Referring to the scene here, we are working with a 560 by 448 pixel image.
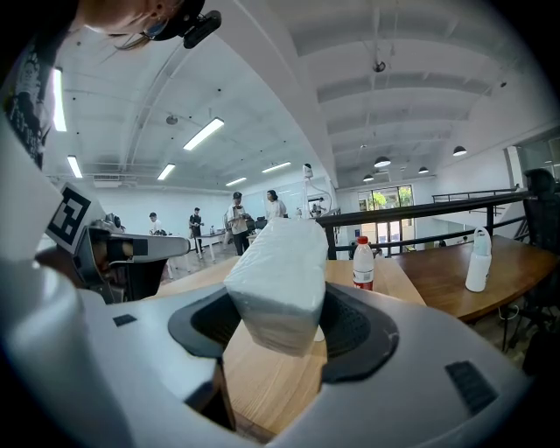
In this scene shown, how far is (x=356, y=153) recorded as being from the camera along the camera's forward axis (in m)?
4.767

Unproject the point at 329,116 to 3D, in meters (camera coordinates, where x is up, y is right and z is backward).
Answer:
(2.879, 1.342, -3.013)

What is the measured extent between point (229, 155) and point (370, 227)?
775.7 centimetres

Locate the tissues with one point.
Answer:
(275, 275)

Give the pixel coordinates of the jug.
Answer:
(477, 258)

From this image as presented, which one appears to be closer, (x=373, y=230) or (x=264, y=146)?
(x=264, y=146)

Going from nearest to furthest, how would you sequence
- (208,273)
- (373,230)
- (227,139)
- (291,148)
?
1. (208,273)
2. (227,139)
3. (291,148)
4. (373,230)

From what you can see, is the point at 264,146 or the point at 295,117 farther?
the point at 264,146

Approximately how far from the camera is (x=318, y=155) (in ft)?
7.912

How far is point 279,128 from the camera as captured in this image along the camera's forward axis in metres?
3.530

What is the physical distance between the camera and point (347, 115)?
9.480ft

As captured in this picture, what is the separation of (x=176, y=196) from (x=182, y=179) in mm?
781

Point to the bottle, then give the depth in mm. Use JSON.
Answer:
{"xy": [362, 262], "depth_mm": 343}

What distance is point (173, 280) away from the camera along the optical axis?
2.283m

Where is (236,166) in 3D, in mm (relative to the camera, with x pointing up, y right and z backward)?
(2477, -2051, -5704)

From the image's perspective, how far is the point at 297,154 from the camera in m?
5.421

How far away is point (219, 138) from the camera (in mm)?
3444

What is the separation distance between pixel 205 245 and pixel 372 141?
27.017 ft

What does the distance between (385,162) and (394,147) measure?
2.409 metres

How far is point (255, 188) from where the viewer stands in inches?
254.88
